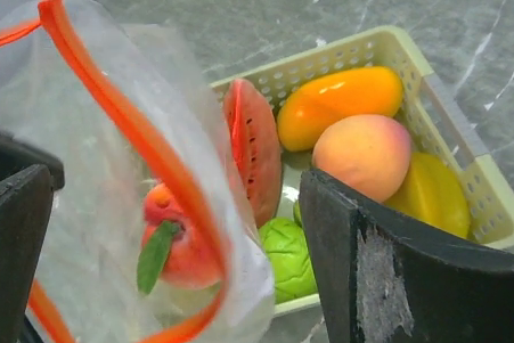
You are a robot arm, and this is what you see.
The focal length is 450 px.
Say whether the tray at (x=474, y=182) is less than 0.7 meters from the pincer tips. Return JSON.
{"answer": true}
